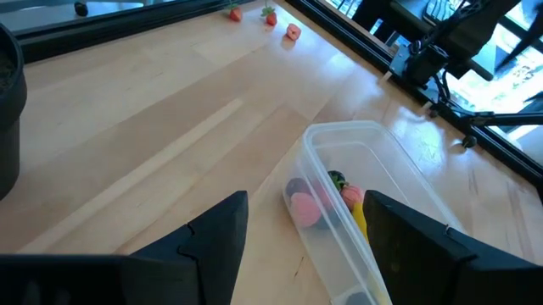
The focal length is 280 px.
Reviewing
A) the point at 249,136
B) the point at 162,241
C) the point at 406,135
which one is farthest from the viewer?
the point at 406,135

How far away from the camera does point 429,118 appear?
0.590 meters

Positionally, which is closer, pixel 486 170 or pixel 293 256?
pixel 293 256

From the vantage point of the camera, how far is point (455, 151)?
1.792ft

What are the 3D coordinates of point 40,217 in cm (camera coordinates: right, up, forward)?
(-16.7, -4.4, 19.5)

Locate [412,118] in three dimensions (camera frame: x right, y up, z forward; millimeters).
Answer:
(283, 76, 555)

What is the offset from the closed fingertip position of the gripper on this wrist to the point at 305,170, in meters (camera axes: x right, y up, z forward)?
(0.017, 0.006, 0.129)

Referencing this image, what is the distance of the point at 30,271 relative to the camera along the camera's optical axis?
1.42 inches

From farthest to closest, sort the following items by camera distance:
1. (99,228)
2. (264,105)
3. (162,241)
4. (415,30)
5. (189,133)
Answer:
(415,30)
(264,105)
(189,133)
(99,228)
(162,241)

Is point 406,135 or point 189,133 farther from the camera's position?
point 406,135

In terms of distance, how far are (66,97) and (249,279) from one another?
0.239m

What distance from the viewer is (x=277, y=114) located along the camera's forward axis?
0.378m

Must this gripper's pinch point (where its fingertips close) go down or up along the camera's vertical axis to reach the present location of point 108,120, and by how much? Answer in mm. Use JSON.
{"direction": "up", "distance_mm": 53}

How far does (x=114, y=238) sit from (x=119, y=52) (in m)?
0.226

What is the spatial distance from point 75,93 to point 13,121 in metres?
0.136

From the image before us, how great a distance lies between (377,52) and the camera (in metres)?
0.634

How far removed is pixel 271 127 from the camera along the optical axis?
358mm

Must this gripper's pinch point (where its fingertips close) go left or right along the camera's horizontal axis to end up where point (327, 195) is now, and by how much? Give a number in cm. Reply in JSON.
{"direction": "right", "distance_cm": 3.3}

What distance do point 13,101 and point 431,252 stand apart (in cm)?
19.6

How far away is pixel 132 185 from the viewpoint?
0.236m

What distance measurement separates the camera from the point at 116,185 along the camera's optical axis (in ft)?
0.755

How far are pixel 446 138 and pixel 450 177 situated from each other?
0.122 m

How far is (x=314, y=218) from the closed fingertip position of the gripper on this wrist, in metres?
0.141

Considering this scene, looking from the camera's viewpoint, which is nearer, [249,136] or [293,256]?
[293,256]

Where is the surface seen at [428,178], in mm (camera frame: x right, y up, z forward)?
(254, -37, 446)

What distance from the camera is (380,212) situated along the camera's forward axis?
8.6cm

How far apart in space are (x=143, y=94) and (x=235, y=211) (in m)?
0.262
